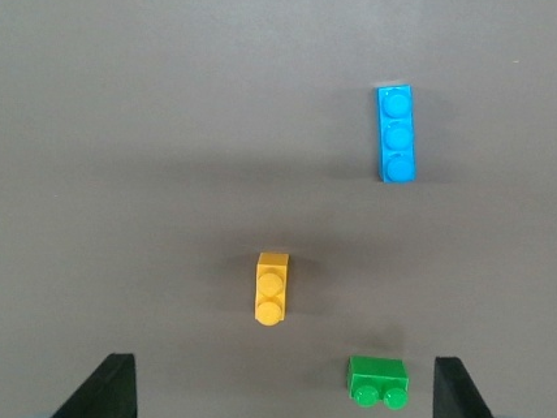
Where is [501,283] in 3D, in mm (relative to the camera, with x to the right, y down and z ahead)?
(254, 84, 560)

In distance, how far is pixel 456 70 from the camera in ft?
1.642

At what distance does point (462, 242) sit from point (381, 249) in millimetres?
90

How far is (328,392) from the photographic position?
2.001ft

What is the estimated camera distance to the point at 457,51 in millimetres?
495

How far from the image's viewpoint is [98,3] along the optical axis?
50.5 cm

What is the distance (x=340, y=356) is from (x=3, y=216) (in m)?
0.406

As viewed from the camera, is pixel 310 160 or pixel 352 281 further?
pixel 352 281

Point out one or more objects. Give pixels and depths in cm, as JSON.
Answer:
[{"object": "blue three-stud brick", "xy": [394, 134], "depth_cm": 46.9}, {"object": "green two-stud brick", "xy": [378, 382], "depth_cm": 55.6}, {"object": "yellow block", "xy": [271, 288], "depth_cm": 52.0}]

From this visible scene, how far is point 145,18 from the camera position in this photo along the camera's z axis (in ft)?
1.662

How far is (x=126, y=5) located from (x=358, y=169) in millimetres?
289

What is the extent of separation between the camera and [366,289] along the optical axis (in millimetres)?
571

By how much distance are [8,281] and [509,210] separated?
0.563 metres

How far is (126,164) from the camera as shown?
548 millimetres

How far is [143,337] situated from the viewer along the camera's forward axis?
1.978 feet

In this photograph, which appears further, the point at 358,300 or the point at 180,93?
the point at 358,300

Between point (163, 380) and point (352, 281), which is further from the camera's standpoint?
point (163, 380)

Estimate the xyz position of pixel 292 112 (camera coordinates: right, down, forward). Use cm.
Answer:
(1.5, -10.1, 52.3)
